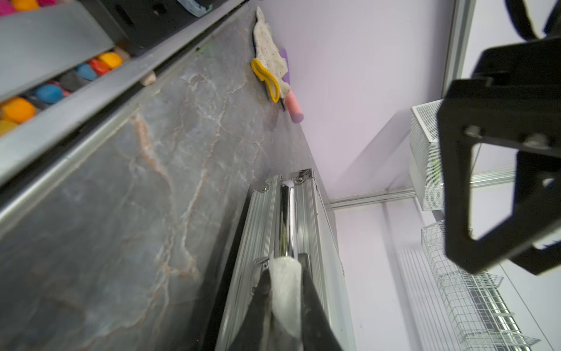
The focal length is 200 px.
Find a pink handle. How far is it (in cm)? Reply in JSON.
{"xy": [297, 115], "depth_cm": 38.1}
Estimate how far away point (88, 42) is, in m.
0.101
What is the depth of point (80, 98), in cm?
9.3
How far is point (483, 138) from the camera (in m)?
0.082
